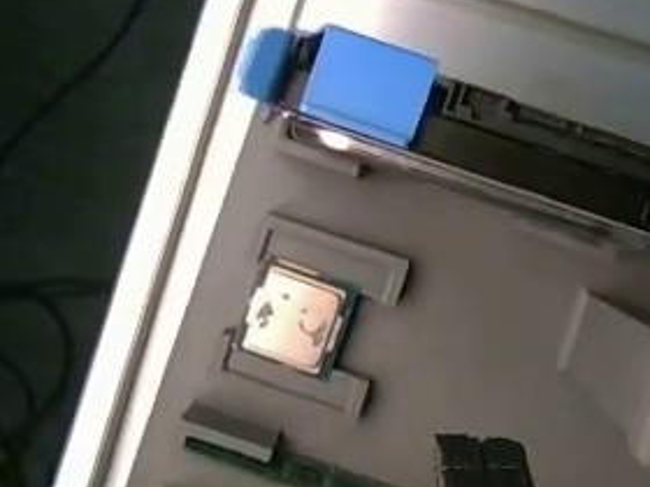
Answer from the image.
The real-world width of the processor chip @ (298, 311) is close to 1.4 in.
